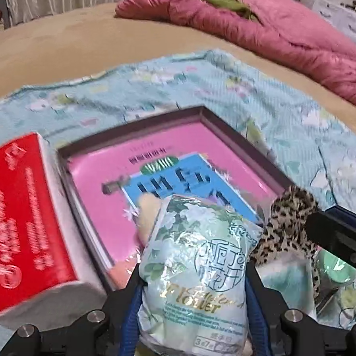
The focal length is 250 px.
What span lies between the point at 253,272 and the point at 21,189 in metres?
0.18

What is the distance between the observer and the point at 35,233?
14.3 cm

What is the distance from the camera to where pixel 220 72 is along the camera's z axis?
528 mm

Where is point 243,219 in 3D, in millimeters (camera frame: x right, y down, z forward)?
(33, 20, 118)

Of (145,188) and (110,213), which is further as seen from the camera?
(145,188)

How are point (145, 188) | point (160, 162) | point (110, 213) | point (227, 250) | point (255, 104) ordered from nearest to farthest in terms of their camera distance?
point (227, 250)
point (110, 213)
point (145, 188)
point (160, 162)
point (255, 104)

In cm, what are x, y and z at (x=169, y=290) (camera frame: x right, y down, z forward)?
(-0.4, 4.4, 8.8)

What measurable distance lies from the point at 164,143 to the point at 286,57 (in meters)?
0.55

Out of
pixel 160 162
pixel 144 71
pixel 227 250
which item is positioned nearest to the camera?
pixel 227 250

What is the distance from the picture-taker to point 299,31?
665mm

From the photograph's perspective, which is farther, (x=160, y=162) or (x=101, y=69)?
(x=101, y=69)

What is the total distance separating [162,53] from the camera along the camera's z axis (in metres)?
0.60

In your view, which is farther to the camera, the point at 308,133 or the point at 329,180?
the point at 308,133

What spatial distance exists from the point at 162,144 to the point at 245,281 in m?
0.26

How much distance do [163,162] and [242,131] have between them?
0.464ft

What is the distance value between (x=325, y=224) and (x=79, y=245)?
0.17 meters

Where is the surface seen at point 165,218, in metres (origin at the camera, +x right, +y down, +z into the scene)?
(-0.006, 0.019, 0.113)

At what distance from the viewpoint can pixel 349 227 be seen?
0.10 m

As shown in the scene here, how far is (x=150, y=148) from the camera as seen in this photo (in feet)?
1.06

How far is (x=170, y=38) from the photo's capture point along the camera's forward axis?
28.08 inches

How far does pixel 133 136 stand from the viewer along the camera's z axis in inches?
12.98

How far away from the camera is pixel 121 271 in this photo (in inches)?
7.33

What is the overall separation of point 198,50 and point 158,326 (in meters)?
0.71
